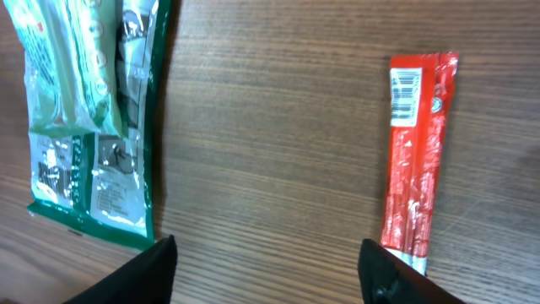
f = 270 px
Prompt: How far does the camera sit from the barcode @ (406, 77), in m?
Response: 0.153

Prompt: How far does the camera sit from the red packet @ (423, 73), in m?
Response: 0.150

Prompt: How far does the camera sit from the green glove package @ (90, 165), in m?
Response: 0.244

